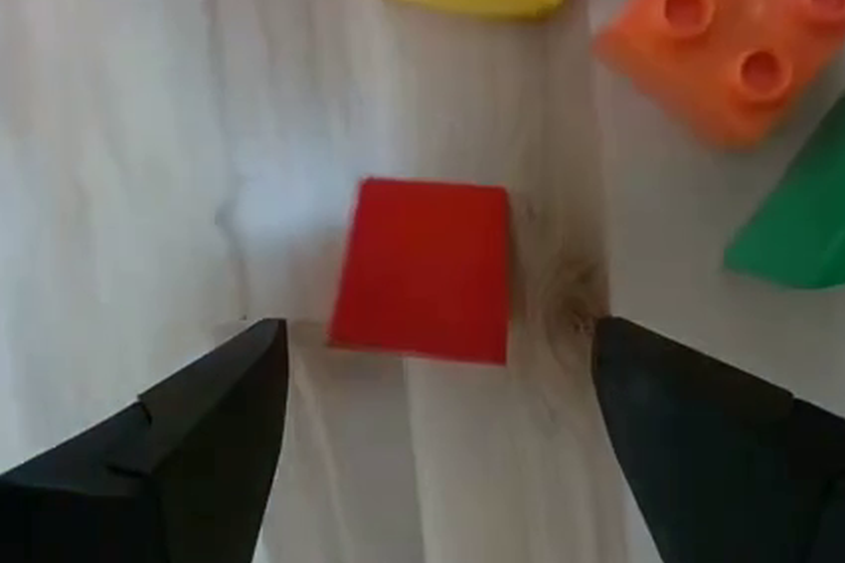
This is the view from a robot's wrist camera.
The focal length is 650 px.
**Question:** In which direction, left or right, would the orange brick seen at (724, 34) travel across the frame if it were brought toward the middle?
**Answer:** left

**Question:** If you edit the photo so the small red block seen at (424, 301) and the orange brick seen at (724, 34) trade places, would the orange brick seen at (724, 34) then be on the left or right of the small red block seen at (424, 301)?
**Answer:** left

